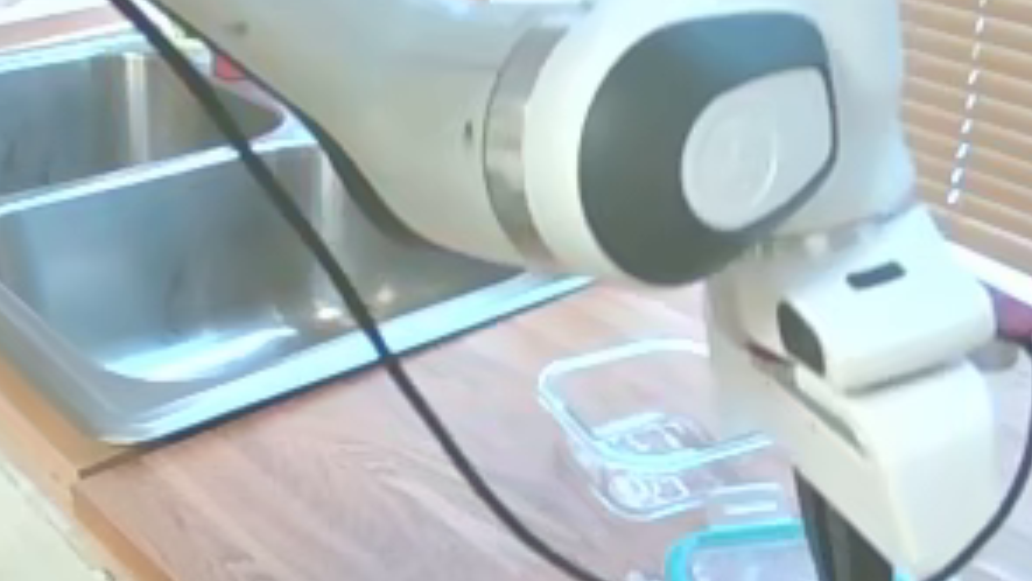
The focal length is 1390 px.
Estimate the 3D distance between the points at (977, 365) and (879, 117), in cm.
9.6
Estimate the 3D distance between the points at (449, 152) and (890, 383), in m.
0.175
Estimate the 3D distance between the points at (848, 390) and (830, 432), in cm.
5.4
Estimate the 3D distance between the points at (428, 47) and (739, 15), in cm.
11.5
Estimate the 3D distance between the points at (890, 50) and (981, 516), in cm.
16.9
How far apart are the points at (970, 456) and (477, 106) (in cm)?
21.2
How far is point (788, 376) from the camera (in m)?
0.584
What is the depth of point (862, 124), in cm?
49.8
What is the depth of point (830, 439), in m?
0.549
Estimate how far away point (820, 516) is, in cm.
61.5
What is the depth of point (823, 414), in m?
0.551
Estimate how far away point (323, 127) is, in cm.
51.1
